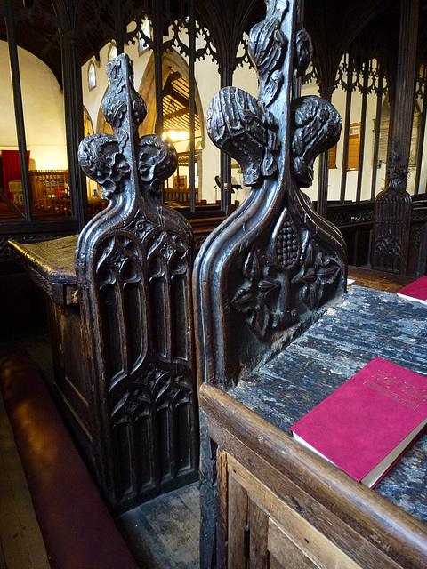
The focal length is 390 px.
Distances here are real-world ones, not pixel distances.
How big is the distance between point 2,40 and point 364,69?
38.4 feet

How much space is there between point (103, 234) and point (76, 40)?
10.4 feet

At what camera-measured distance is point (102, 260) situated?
154 cm

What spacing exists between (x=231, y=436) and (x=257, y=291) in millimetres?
335

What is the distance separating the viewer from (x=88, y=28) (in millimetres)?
3740

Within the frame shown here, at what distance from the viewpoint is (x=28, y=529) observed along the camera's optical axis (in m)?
1.68

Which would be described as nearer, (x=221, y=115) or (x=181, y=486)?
(x=221, y=115)

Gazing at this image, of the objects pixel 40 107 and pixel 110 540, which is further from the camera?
pixel 40 107

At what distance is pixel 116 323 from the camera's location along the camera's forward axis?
1.67m

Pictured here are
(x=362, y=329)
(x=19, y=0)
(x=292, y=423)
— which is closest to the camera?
(x=292, y=423)

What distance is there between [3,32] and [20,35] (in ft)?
2.88

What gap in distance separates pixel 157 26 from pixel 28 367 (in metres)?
3.70

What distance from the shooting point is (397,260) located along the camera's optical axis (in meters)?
4.00

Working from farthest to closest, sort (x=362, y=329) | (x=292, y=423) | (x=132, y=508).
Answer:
1. (x=132, y=508)
2. (x=362, y=329)
3. (x=292, y=423)

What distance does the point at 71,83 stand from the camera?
3.71 meters

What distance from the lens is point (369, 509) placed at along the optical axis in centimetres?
55

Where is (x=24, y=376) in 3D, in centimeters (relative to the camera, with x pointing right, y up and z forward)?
(-137, -67, 279)

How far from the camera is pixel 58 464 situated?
73.4 inches

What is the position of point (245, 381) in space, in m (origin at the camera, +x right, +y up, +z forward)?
(0.08, -0.23, 0.90)

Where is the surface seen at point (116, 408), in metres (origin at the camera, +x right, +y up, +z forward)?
(-0.43, -0.56, 1.74)

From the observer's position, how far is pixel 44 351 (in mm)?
3600

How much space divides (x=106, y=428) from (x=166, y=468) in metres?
0.46

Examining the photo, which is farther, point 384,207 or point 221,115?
point 384,207
